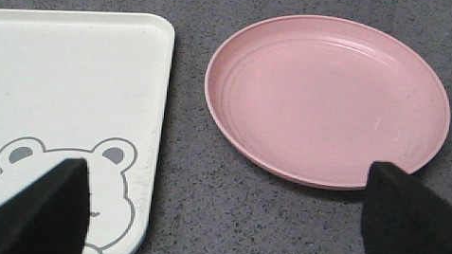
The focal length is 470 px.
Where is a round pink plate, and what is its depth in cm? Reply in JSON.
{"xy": [320, 97], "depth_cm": 41.4}
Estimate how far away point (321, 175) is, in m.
0.351
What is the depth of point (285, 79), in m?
0.429
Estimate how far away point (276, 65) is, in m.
0.439
